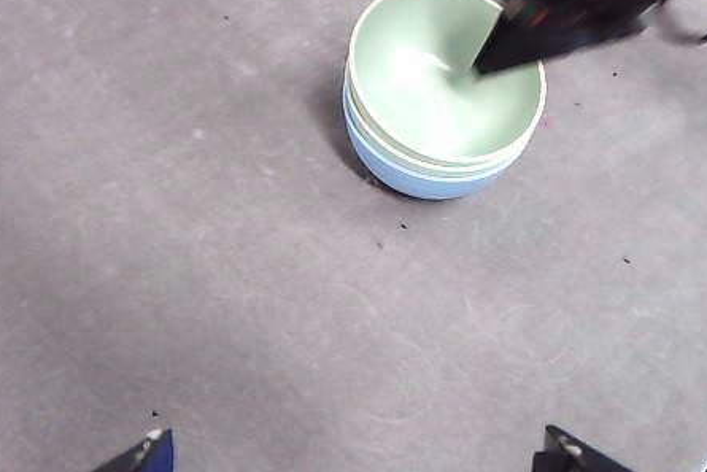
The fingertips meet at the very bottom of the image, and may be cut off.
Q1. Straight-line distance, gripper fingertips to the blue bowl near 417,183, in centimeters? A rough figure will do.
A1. around 38 cm

